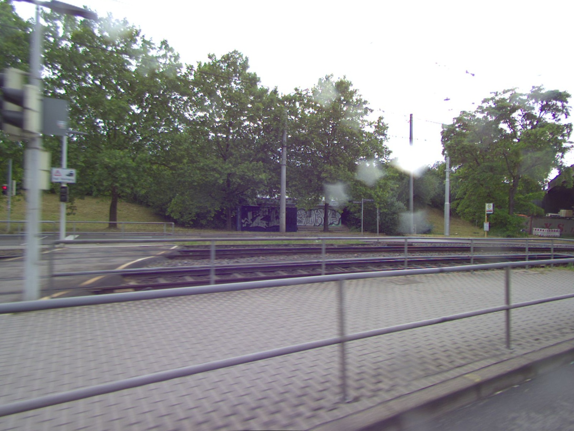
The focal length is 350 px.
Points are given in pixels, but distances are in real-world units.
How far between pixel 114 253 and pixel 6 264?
3.10 meters

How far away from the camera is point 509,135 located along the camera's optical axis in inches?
1639

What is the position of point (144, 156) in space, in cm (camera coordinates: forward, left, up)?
(2365, 974, 384)

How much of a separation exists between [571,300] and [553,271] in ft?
13.8

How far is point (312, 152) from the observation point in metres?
31.3

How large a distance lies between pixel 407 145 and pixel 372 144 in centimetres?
330

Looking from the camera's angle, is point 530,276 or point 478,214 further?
point 478,214

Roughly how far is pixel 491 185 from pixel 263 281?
43.2 metres

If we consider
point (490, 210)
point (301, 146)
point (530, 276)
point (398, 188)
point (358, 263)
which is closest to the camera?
point (530, 276)

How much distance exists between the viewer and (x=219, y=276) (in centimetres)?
859

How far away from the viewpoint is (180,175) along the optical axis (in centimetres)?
2737

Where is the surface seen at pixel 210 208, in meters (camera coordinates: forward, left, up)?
(34.72, 7.58, 0.64)

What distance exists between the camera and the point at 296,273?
8.55m

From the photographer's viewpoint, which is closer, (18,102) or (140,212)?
(18,102)

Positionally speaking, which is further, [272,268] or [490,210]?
[490,210]

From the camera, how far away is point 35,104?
15.4 ft

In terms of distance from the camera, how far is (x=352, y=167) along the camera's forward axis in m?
34.3

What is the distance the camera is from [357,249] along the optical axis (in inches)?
636

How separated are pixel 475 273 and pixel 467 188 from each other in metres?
35.0

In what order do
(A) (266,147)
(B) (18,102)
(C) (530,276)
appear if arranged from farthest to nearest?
1. (A) (266,147)
2. (C) (530,276)
3. (B) (18,102)

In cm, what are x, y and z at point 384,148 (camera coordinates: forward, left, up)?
(3617, -980, 649)

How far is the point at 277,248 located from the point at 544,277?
953 cm

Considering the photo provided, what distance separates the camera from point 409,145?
114ft
